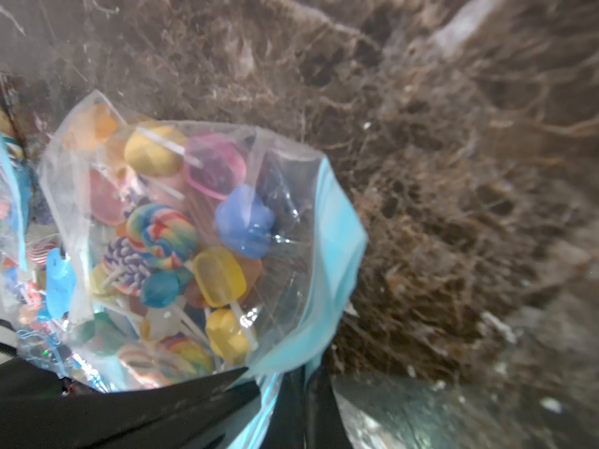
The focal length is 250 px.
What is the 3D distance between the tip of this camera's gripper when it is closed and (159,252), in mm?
74

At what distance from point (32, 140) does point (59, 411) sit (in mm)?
246

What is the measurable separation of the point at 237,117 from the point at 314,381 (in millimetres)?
86

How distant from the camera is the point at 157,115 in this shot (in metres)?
0.12

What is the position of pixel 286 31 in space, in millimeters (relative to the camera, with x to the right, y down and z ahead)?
(-4, -52, 72)

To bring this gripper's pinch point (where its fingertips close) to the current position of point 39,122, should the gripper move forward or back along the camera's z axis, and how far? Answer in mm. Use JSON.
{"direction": "forward", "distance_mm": 102}

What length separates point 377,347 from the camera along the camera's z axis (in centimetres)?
8.1

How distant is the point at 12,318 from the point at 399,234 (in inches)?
14.17

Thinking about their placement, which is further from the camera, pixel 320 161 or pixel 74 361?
pixel 74 361

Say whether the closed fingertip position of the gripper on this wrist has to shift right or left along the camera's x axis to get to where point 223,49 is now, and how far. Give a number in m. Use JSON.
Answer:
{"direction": "left", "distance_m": 0.029}

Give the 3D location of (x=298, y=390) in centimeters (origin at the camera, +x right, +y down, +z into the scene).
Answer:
(0.0, 4.6, 7.4)

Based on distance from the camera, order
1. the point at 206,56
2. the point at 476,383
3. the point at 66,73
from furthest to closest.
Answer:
the point at 66,73
the point at 206,56
the point at 476,383

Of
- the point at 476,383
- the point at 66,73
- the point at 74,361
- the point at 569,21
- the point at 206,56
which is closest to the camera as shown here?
the point at 569,21

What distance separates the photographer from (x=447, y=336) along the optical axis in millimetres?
68

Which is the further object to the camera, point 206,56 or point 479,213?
point 206,56

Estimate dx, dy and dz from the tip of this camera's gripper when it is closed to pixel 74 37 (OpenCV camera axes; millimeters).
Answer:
(-126, -145, 44)

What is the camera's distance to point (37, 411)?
6.9 cm

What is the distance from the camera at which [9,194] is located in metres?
0.23

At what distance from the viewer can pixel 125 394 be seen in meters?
0.08

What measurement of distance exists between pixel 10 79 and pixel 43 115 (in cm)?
6.4

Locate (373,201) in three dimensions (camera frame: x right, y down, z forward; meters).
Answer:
(0.021, -0.006, 0.070)

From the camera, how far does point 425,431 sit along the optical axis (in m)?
0.08

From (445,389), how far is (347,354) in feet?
0.10

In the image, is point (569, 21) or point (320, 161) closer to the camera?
point (569, 21)

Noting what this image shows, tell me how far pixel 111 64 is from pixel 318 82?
118 millimetres

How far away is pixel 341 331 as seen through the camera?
0.09 m

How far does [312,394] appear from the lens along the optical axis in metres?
0.07
